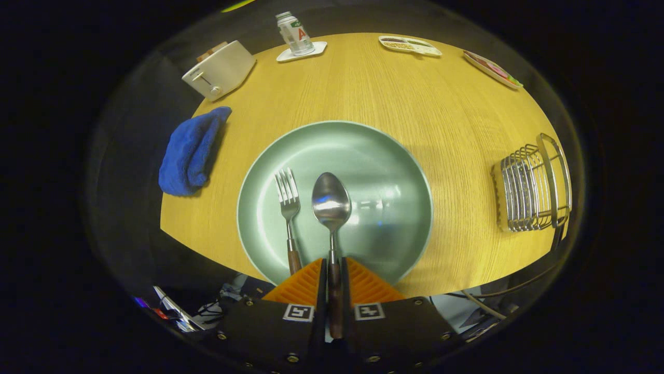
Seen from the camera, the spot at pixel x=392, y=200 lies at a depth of 15.5 cm.
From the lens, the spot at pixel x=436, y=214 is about 14.8 cm away.
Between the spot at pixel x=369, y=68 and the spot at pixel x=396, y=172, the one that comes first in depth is the spot at pixel x=396, y=172.
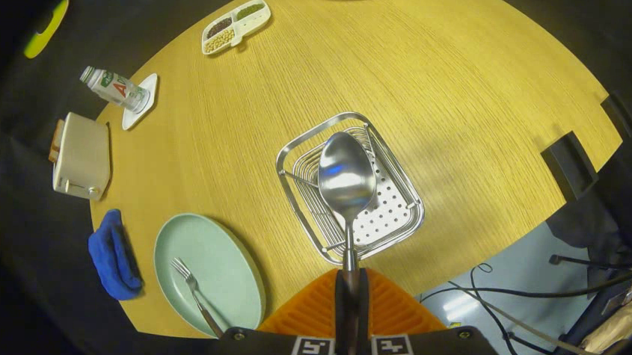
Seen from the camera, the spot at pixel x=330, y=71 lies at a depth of 28.1 cm.
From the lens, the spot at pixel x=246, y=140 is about 30.1 cm away.
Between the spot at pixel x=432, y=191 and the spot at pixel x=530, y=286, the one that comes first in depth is the spot at pixel x=432, y=191.
